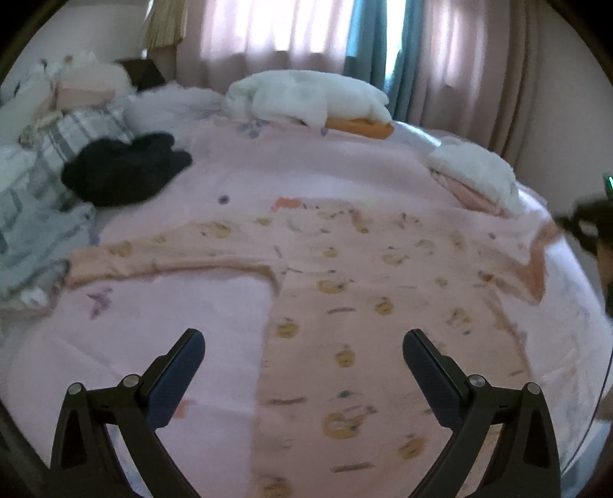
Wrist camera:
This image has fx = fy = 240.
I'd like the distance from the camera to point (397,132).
32.0 in

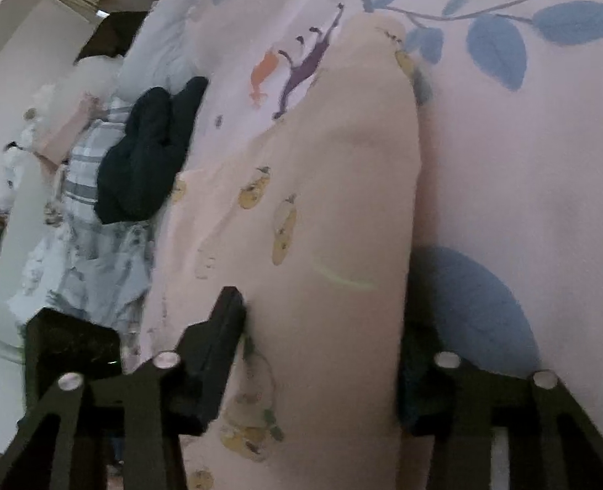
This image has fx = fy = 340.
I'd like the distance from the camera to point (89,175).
27.3 in

